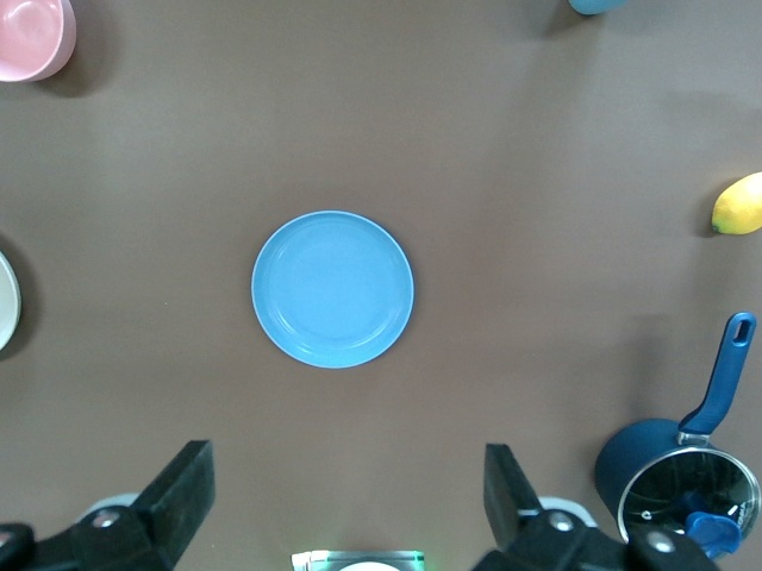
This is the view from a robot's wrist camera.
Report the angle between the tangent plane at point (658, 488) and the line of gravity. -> 83°
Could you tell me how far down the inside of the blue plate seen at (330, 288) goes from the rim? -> 0.010m
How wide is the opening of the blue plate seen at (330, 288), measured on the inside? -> 0.185m
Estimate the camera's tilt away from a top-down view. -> 12°
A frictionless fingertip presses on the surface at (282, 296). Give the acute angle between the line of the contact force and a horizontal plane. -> 82°
